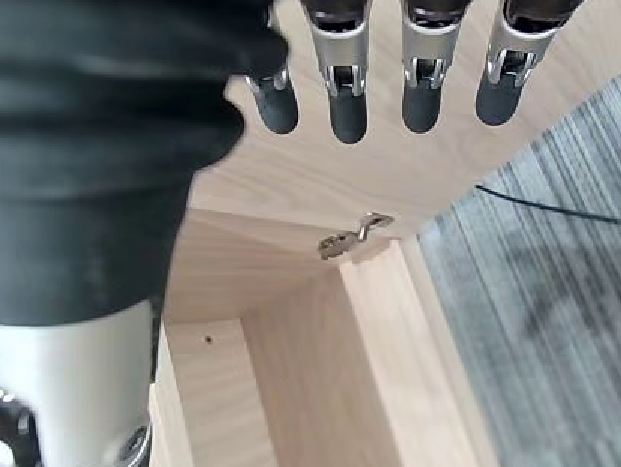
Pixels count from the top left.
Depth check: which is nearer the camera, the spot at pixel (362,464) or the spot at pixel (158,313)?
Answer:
spot at pixel (158,313)
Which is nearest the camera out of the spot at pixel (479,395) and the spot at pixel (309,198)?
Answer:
spot at pixel (309,198)
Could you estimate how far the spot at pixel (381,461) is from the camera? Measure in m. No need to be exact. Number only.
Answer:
0.63
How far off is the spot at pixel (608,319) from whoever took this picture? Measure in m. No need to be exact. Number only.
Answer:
0.55
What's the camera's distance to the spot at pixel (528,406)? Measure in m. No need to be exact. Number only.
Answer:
0.60
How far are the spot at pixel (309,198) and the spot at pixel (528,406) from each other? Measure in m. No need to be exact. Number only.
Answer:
0.40
